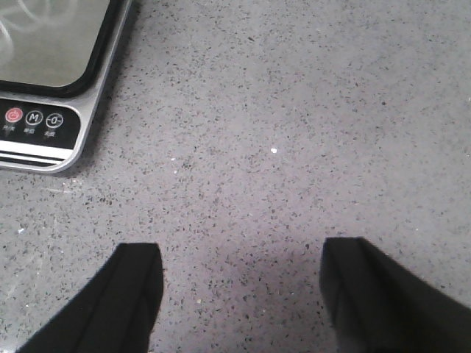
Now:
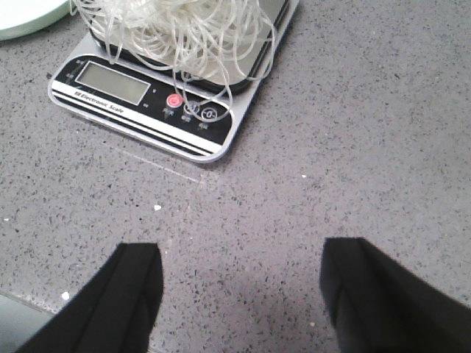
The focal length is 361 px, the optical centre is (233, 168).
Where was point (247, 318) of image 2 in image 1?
hidden
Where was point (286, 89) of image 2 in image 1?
[142, 75]
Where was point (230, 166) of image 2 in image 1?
[94, 168]
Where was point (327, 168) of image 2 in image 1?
[195, 146]
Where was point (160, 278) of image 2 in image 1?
on the gripper
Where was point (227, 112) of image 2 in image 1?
[74, 113]
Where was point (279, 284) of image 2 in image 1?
hidden
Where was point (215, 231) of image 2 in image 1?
[87, 238]
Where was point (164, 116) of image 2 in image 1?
[5, 134]
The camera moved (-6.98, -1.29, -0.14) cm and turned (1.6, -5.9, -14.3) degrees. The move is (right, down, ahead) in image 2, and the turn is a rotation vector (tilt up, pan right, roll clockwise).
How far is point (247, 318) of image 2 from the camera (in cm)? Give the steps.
In image 1: hidden, so can't triangulate
Depth by eye ≈ 23.3 cm
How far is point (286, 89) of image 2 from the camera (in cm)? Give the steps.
In image 1: (142, 75)
Lens distortion: small
Corrected for the turn = (142, 75) rotated by (-1.6, 5.9, 14.3) degrees = (205, 73)
Shift in x = 205 - 286 = -81 px
Pixels from centre = 205 - 233 = -28 px
Depth = (focal length × move right - pixels from centre × move ahead) / shift = (361 × (-6.98) - (-28) × (-0.14)) / (-81) = (-2519.78 - 3.92) / (-81) = -2523.7 / (-81) = 31.2 cm
